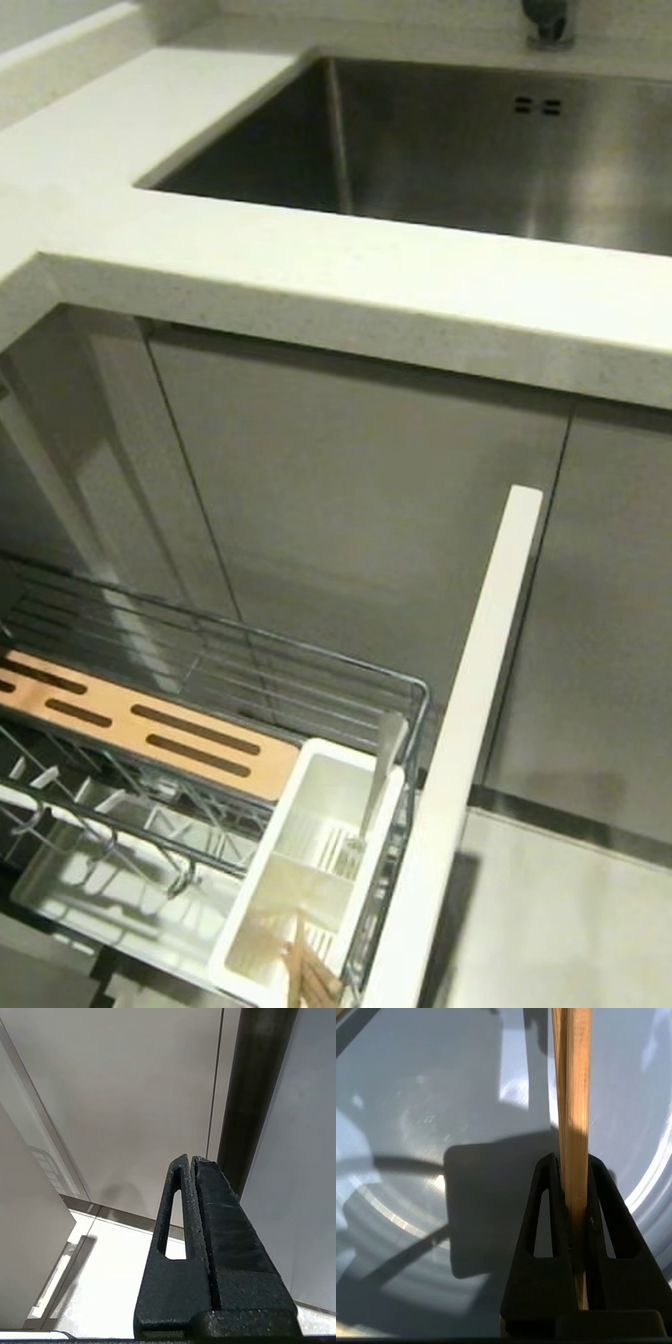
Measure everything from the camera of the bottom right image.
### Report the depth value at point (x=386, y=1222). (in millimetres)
148

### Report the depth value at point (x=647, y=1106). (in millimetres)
140

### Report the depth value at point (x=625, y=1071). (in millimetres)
135

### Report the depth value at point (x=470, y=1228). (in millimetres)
150

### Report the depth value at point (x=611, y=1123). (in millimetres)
141

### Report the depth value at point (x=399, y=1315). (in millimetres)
140

